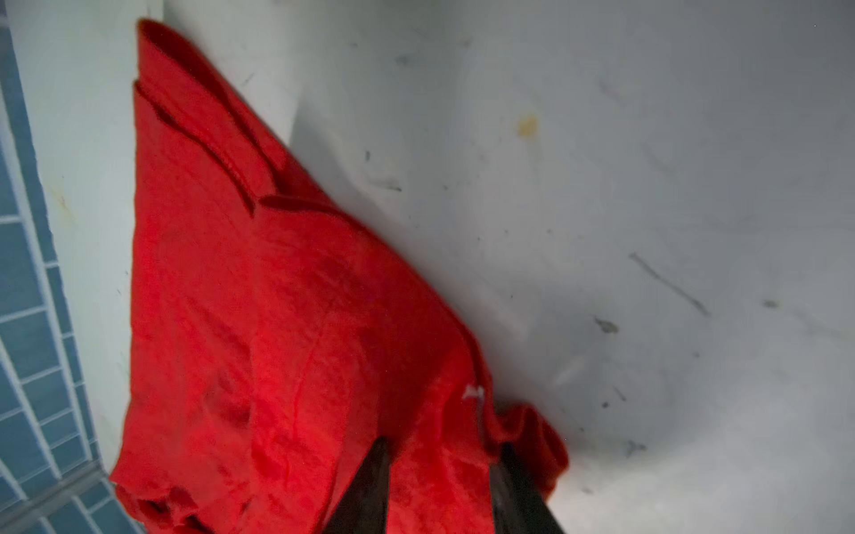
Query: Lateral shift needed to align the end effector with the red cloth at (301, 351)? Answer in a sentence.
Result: Seen from the wrist camera, the red cloth at (301, 351) is offset from the fingertips by 4.7 centimetres left.
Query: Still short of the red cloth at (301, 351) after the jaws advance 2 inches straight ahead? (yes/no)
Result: No
